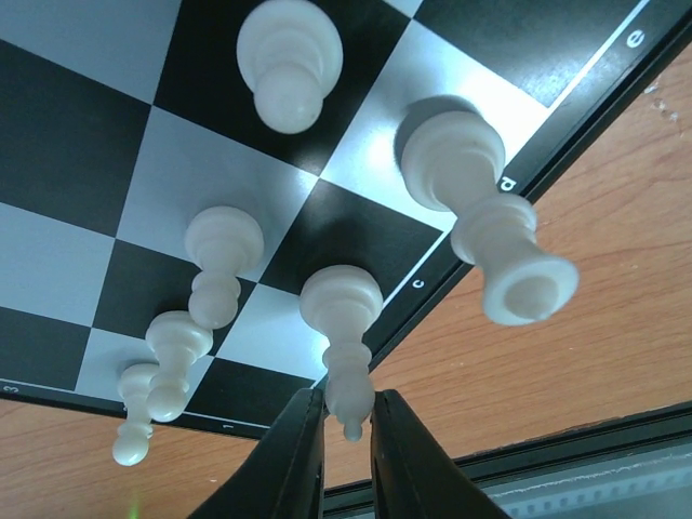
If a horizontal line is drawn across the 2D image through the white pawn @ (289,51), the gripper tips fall below it.
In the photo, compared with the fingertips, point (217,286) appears higher.
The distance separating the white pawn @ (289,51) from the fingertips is 3 inches.
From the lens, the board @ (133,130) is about 3 inches away.
